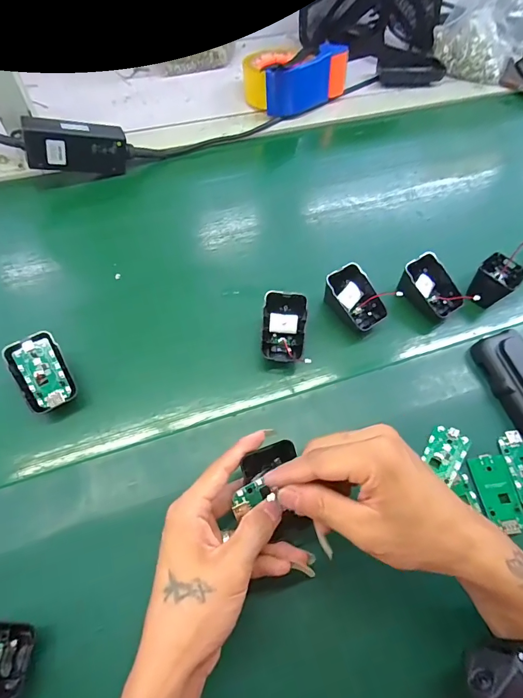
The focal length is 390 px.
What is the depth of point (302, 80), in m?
0.554
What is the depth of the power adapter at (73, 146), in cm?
49.0
